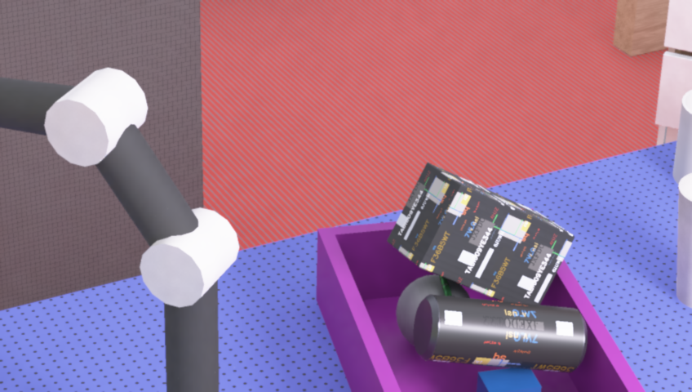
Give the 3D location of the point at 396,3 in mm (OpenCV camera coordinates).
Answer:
(118, -450, 4308)

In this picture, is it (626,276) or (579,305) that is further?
(626,276)

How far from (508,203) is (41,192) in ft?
5.392

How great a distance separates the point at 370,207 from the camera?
3479 millimetres

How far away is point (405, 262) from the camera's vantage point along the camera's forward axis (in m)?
1.655

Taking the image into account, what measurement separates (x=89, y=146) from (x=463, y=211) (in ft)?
1.127

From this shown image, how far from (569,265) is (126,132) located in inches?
22.20

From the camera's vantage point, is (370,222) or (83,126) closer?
(83,126)

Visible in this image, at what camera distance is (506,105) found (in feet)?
12.675

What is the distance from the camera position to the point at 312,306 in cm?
165.9

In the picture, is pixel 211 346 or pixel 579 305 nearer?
pixel 211 346

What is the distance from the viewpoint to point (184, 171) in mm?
3176

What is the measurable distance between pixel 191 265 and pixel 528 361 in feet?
1.041

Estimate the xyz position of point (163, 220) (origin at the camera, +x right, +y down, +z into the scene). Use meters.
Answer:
(-0.132, 0.017, 1.328)

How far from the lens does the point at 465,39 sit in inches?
163.16

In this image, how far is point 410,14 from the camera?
425.7 centimetres

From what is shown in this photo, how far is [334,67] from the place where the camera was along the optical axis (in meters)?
4.004
